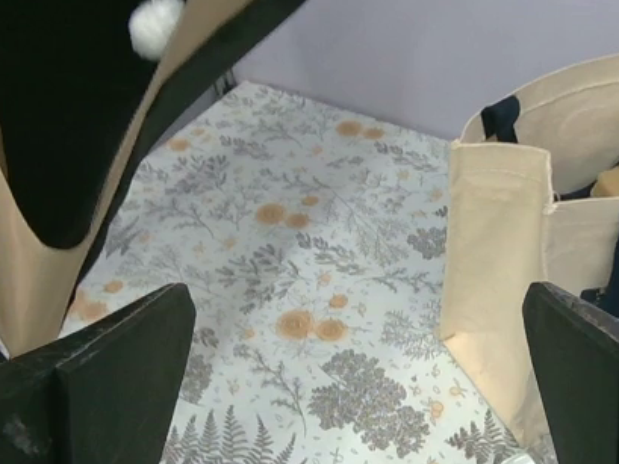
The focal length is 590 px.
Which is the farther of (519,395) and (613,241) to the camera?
(519,395)

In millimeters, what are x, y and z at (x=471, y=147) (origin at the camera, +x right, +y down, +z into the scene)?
(121, -63, 431)

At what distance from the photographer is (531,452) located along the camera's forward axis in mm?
516

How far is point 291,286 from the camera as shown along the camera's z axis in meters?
0.692

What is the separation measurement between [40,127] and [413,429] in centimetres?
40.5

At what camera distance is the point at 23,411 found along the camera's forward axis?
0.081 metres

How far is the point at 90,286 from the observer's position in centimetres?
73.6

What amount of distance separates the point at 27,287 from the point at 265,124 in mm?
629

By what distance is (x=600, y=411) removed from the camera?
9.9cm

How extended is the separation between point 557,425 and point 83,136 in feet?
1.053

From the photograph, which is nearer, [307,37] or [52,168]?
[52,168]

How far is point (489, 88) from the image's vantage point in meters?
0.741

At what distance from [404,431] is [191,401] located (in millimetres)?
215

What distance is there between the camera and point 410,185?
2.577ft

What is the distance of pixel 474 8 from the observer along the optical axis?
677 millimetres

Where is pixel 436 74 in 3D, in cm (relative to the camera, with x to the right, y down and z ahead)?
(17.0, -21.0, 77.6)

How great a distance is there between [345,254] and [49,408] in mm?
633

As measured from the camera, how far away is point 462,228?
18.91 inches

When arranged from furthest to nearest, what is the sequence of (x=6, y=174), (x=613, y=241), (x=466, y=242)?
(x=466, y=242) > (x=613, y=241) > (x=6, y=174)

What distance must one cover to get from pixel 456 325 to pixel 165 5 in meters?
0.393

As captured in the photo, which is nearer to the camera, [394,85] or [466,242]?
[466,242]

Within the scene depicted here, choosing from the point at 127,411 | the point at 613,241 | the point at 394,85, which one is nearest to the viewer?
the point at 127,411

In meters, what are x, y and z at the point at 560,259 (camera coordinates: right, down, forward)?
(0.176, 0.019, 0.402)
